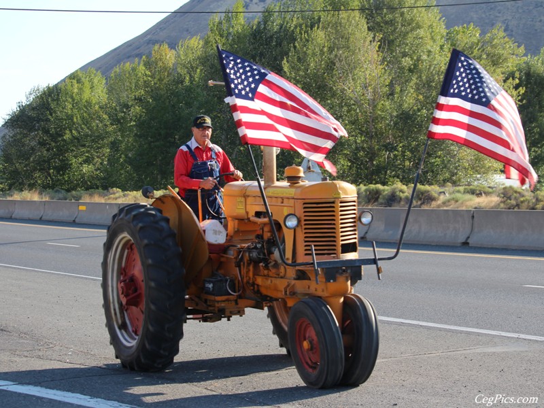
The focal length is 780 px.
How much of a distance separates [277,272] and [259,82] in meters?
1.60

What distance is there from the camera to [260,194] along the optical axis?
6.16 metres

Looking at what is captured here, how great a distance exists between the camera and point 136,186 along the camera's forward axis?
63000 mm

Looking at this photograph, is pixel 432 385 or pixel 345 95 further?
pixel 345 95

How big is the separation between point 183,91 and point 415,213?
4328 cm

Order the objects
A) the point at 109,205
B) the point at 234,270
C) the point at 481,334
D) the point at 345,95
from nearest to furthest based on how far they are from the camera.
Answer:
1. the point at 234,270
2. the point at 481,334
3. the point at 109,205
4. the point at 345,95

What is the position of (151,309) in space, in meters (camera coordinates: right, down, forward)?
(-0.95, 0.84, 6.14)

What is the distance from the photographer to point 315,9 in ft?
194

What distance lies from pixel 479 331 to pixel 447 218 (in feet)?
34.8

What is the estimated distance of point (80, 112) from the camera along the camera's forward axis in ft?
248

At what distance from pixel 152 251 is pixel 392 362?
2.26 metres

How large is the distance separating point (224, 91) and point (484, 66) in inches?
787

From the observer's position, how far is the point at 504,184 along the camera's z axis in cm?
2980

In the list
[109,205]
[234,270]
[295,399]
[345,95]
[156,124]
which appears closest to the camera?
[295,399]

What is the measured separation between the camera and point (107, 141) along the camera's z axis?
249ft

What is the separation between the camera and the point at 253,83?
253 inches

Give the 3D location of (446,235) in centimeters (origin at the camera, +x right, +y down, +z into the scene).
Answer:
(412, 75, 1831)

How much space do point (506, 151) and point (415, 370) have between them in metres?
1.92

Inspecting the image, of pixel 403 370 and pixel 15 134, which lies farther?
pixel 15 134

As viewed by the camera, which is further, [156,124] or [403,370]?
[156,124]

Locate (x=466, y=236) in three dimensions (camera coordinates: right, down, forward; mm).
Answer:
(4479, 745, 17906)

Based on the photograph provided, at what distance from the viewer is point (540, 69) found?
60.2 metres

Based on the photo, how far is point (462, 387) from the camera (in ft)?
18.6
